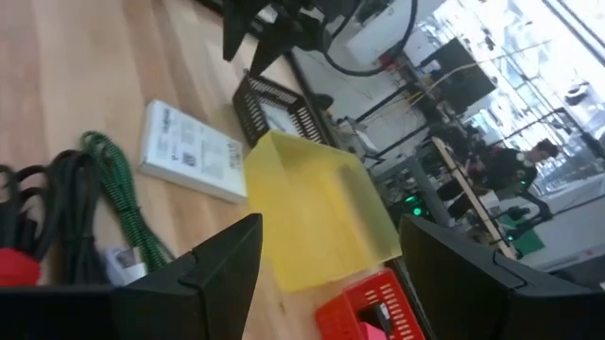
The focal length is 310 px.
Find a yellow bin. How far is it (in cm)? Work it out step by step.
Location: (331, 237)
Endpoints: (289, 135), (342, 277)
Size in the image = √((342 − 289)² + (277 − 135)²) = 152 px
Real size ≈ 21.5 cm
Depth = focal length × real size ÷ size in the image = 310 × 21.5 ÷ 152 = 43.8 cm
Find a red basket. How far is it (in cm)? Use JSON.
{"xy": [379, 288], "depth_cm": 43.9}
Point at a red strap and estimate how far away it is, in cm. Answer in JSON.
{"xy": [20, 268], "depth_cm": 15.9}
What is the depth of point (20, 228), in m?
0.17
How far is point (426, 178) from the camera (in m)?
2.85
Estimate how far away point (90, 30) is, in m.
0.32
